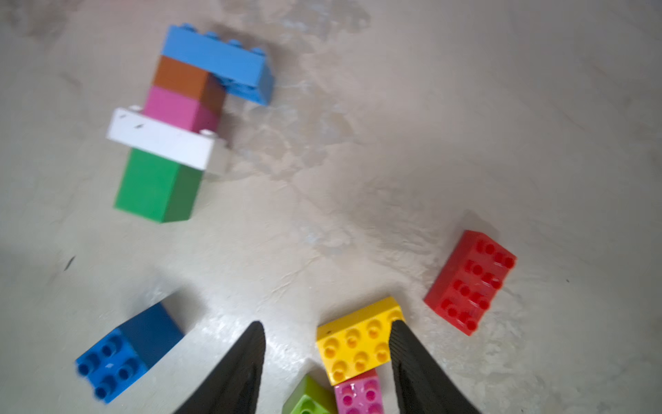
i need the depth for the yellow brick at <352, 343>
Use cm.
16.2 cm, roughly.
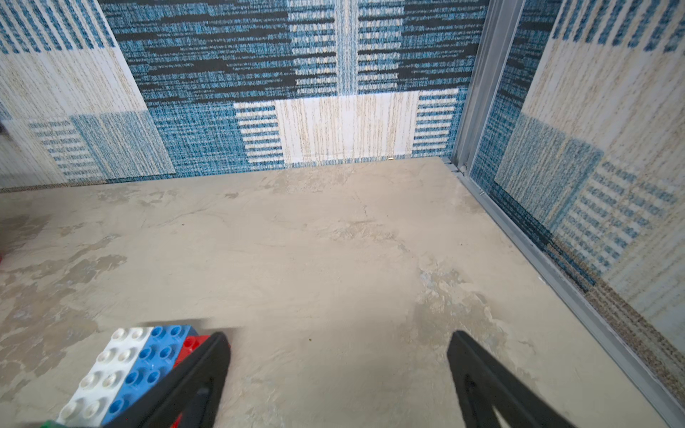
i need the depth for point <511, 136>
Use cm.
37.0 cm, roughly.
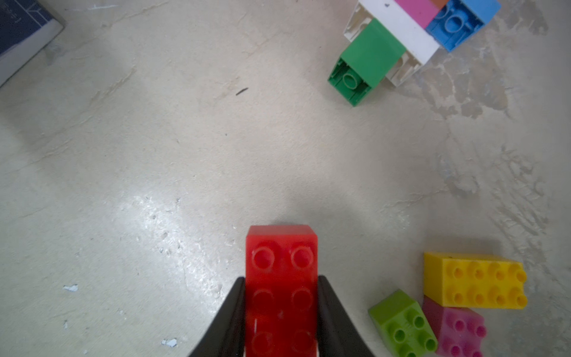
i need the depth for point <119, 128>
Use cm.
15.6 cm, roughly.
